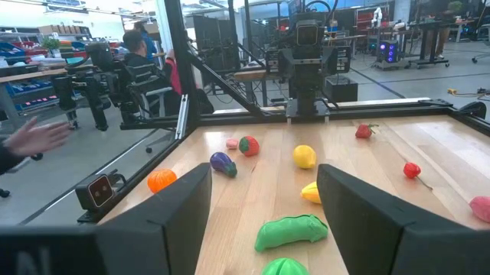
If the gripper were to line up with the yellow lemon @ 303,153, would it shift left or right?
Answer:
Right.
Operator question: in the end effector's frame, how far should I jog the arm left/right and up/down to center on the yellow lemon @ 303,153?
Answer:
Right: 10.2 cm, down: 14.0 cm.
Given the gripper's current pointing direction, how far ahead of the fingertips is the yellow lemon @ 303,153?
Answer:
33.3 cm.
